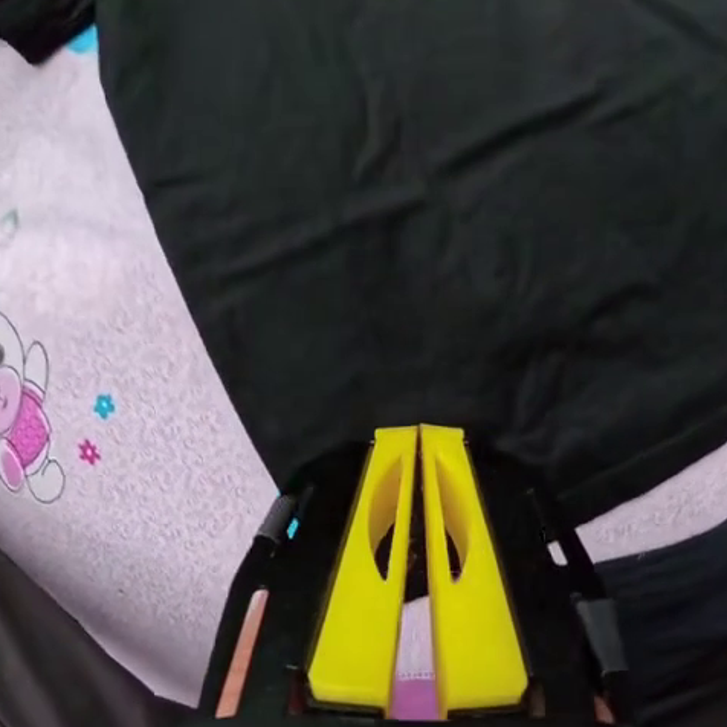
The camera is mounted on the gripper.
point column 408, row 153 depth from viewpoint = 28.1 centimetres
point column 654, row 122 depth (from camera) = 26.8 centimetres
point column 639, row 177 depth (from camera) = 27.2 centimetres
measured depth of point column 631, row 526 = 28.2 centimetres
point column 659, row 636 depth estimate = 26.9 centimetres
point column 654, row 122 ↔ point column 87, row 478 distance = 53.7 centimetres
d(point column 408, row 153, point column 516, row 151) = 7.6 centimetres
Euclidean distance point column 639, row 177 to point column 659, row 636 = 38.7 centimetres
